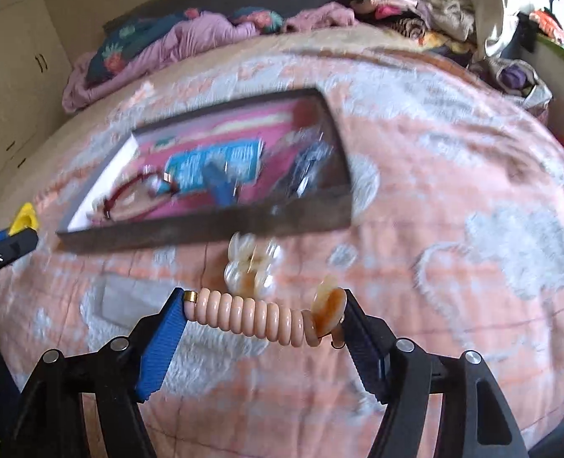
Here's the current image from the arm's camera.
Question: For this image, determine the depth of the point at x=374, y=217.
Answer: Around 18.7 centimeters

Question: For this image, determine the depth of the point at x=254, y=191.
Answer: Around 23.3 centimeters

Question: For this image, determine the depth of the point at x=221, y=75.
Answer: Around 58.7 centimeters

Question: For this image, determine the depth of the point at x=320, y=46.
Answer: Around 69.8 centimeters

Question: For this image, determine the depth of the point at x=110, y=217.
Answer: Around 20.0 centimeters

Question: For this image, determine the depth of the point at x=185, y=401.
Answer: Around 12.7 centimeters

